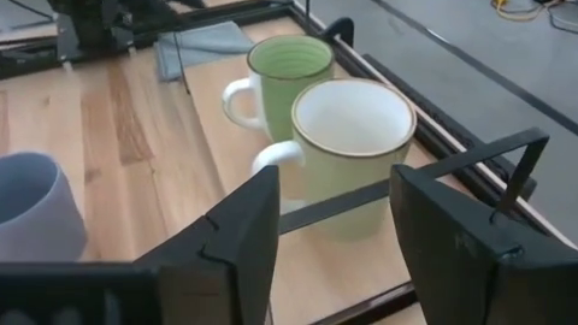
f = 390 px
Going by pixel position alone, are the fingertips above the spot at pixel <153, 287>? Yes.
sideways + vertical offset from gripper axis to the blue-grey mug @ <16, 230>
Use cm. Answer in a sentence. For the TCP to aim directly at the blue-grey mug @ <16, 230>, the required in-plane correction is 23.8 cm left and 14.4 cm down.
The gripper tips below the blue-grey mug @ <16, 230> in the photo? No.
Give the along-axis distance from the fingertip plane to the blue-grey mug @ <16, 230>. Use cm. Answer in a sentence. Looking down the gripper's axis, the fingertips are behind the blue-grey mug @ <16, 230> by 16.2 cm.
